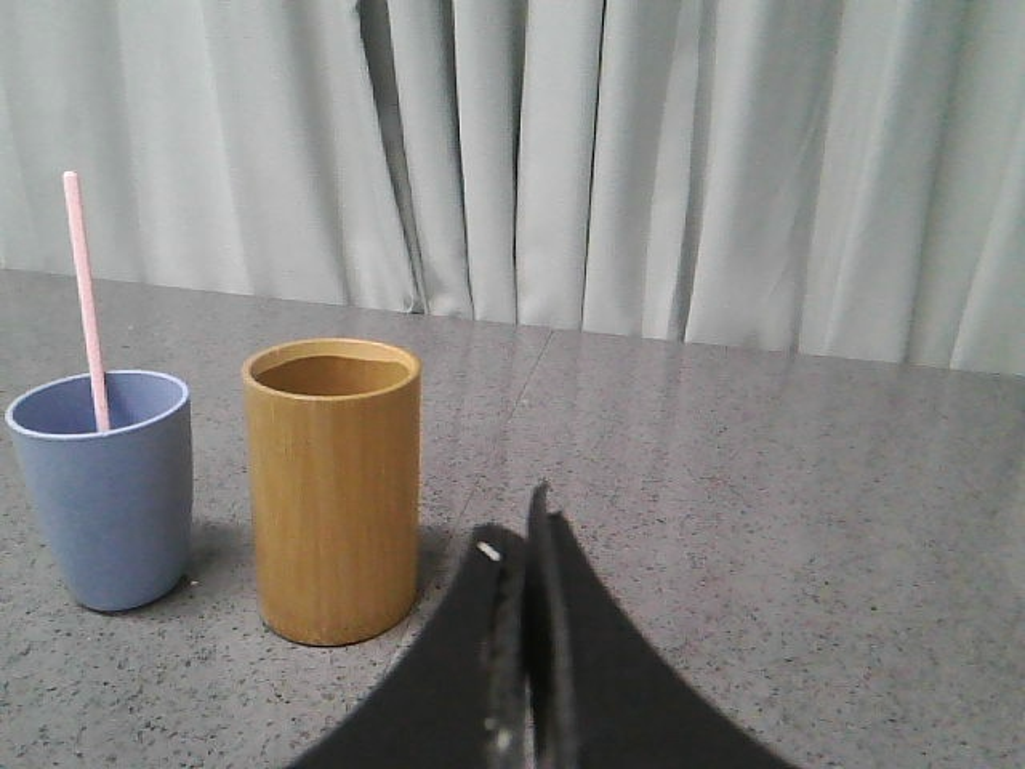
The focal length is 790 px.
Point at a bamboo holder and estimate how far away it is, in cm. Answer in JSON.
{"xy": [332, 404], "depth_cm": 33.8}
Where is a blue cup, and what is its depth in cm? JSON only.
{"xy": [112, 492], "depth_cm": 36.6}
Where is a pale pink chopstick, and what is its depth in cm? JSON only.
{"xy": [72, 196], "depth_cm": 35.8}
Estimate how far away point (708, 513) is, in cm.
50.9
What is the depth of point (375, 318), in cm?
85.5
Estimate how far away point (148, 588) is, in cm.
40.0
